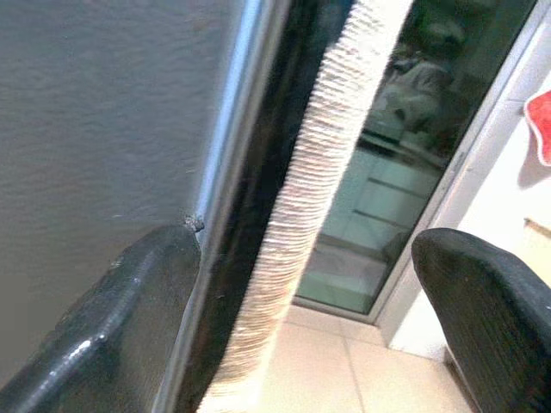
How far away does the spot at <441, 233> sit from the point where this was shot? 3.6 in or so.
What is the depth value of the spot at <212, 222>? 4.2 in from the camera.
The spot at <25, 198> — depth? I'd say 3.7 in.
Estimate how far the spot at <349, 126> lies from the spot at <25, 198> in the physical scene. roughly 3.5 in
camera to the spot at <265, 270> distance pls 4.4 in.
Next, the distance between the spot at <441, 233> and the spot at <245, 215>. About 2.1 in apart.
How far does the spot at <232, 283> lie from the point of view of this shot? Roughly 4.4 in from the viewpoint.
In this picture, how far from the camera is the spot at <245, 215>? The depth is 4.0 in.
